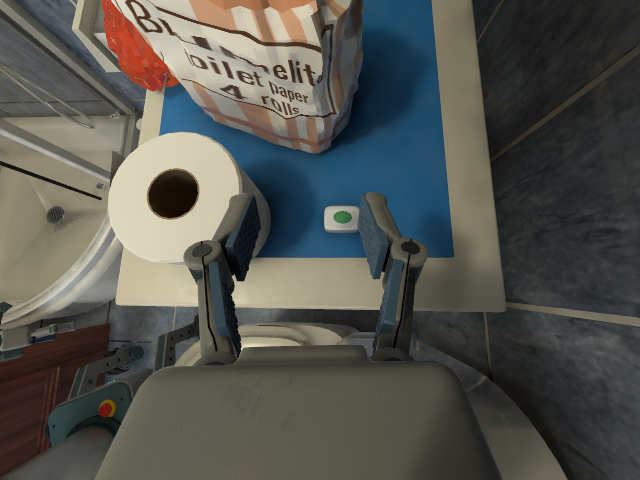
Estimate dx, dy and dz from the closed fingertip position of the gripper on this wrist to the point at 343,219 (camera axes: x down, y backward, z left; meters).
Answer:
(-0.012, -0.122, -0.031)

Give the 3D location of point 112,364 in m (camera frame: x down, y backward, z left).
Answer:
(0.471, -0.918, 0.786)

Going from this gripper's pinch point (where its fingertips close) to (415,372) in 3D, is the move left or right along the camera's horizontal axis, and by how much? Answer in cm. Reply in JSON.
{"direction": "right", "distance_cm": 2.7}

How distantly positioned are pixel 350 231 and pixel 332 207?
3.3cm

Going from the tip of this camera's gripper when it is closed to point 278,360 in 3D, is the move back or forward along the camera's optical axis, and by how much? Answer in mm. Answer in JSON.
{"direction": "back", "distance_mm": 78}

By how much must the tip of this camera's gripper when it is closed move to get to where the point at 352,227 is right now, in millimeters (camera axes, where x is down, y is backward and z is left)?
(-3, -121, -41)

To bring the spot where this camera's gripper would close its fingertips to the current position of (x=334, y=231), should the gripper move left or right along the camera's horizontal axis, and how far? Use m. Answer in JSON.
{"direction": "right", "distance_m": 0.022}

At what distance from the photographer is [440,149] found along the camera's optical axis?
0.937 feet

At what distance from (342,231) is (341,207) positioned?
0.026 m

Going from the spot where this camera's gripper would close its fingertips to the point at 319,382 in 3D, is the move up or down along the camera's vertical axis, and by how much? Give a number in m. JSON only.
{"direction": "down", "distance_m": 0.040}

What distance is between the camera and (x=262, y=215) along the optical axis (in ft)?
0.799

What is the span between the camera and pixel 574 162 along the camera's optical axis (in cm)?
26.2

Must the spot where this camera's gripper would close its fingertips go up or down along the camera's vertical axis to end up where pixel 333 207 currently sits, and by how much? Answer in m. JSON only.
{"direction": "up", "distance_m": 0.025}

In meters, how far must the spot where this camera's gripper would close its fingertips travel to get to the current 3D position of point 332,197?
0.152

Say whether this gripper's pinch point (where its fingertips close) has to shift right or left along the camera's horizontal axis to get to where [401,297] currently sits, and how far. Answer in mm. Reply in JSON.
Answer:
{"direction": "right", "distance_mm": 34}

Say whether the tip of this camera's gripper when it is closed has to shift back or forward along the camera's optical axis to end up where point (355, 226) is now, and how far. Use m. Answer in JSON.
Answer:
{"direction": "forward", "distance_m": 0.121}

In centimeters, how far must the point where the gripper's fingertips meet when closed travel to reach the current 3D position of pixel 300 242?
14.0

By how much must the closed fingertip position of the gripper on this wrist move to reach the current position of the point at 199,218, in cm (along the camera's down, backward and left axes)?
(-0.6, -4.8, 8.5)

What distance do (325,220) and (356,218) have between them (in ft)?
0.109

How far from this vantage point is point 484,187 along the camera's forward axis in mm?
278
